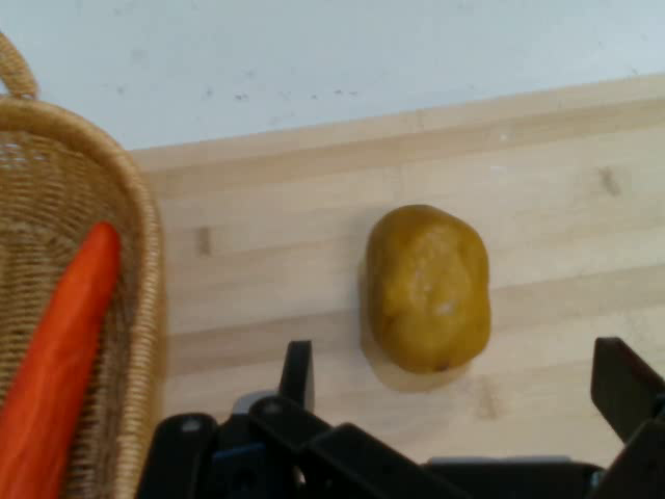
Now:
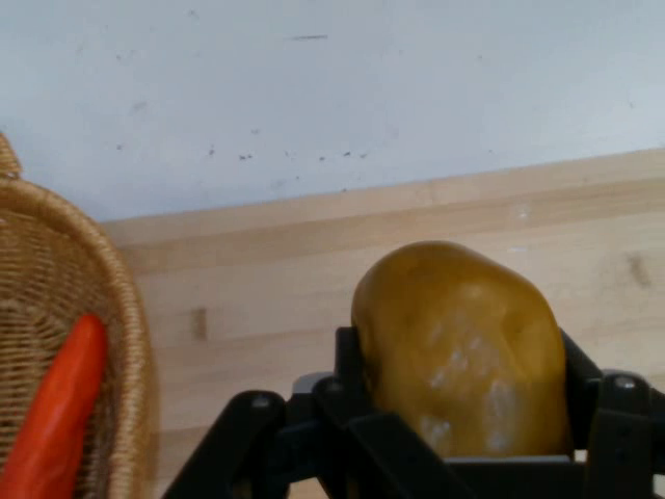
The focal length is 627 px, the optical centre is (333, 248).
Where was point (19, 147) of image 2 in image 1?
hidden
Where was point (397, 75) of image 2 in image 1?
[382, 20]
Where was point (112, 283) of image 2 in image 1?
[128, 186]
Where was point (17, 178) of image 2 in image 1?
[33, 98]
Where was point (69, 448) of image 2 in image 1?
[89, 337]
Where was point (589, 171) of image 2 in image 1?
[563, 97]
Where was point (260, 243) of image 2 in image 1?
[258, 169]
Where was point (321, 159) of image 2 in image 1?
[313, 97]
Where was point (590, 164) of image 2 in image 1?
[564, 92]
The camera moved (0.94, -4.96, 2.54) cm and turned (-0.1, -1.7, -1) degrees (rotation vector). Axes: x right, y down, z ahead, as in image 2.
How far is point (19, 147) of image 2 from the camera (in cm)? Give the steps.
In image 1: hidden, so can't triangulate
Depth ≈ 47.0 cm
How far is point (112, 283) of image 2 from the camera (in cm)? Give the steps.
In image 1: (128, 186)
Lens distortion: small
Without the rotation = (128, 186) rotated by (0.1, 1.7, 1) degrees = (149, 182)
Shift in y = 182 - 283 = -101 px
Pixels from centre = 182 - 248 = -66 px
Depth = (focal length * move down - pixels from centre * move ahead) / shift = (627 * (-4.96) - (-66) * 2.54) / (-101) = (-3109.92 - (-167.64)) / (-101) = -2942.28 / (-101) = 29.1 cm
